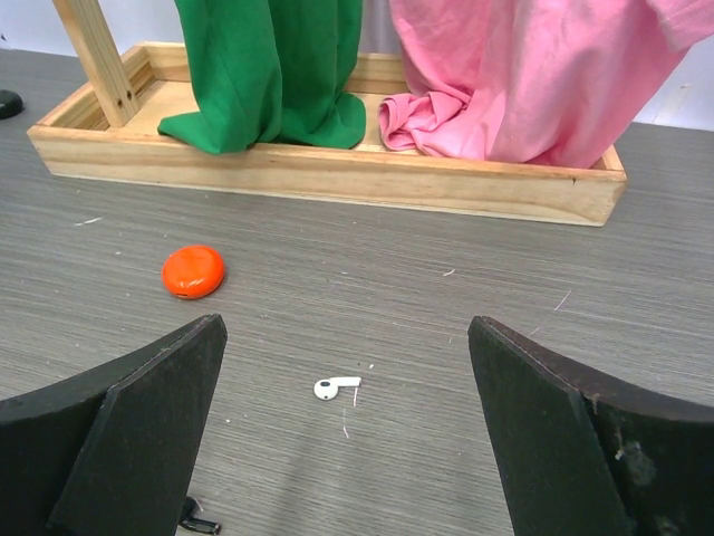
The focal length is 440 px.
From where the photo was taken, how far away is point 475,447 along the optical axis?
0.896 ft

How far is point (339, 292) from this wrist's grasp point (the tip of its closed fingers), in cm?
20.8

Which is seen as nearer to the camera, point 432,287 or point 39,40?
point 432,287

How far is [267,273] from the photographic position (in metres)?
0.37

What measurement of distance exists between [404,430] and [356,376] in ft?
0.16

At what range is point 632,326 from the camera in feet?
1.09

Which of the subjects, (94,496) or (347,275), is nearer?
(94,496)

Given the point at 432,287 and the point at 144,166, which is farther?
the point at 144,166

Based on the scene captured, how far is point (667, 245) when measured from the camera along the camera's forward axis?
39.1 cm

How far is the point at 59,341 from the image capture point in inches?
12.88

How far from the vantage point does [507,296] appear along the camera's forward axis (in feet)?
1.16

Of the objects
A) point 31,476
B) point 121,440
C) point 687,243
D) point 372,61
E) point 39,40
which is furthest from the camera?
point 39,40

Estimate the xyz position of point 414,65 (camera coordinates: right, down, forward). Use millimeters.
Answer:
(73, -238, 501)

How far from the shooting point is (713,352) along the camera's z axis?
317mm

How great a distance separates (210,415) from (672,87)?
24.08 inches

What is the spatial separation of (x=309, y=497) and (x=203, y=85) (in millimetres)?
294

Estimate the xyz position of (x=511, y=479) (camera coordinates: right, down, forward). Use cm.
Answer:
(4.1, 5.3, 11.2)

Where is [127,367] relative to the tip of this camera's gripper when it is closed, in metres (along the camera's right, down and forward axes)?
(-0.048, 0.003, -0.052)

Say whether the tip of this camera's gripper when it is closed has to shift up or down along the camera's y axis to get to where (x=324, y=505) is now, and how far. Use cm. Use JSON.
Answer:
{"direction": "down", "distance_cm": 11.6}

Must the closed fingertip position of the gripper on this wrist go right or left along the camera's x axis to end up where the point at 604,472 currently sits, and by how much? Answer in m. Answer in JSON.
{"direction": "right", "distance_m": 0.043}

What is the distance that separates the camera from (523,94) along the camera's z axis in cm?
34.6

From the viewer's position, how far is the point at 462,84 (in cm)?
51.3

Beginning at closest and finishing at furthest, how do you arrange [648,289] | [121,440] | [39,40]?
[121,440]
[648,289]
[39,40]

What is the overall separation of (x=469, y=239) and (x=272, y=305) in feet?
0.61

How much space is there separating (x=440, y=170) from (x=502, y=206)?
0.07 meters

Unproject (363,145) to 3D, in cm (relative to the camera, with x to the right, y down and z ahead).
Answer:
(1.4, -14.2, 49.0)

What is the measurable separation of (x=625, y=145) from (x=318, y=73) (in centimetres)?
35.7
